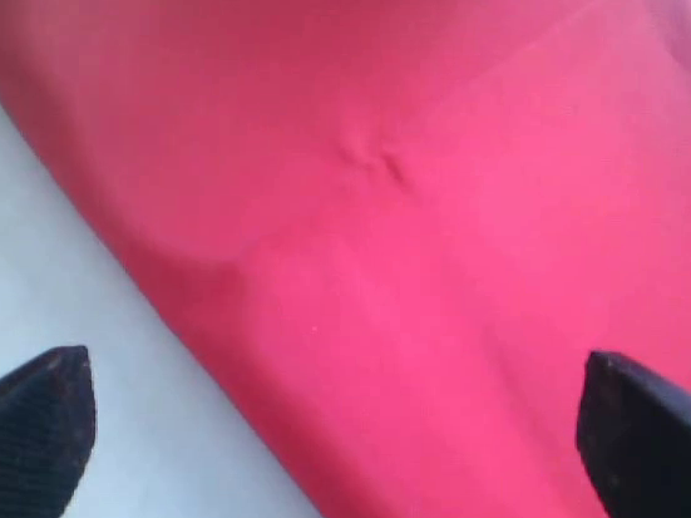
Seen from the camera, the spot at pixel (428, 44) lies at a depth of 249 mm.
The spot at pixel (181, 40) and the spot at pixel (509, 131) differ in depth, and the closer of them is the spot at pixel (181, 40).
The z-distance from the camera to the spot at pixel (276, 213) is 215 mm.
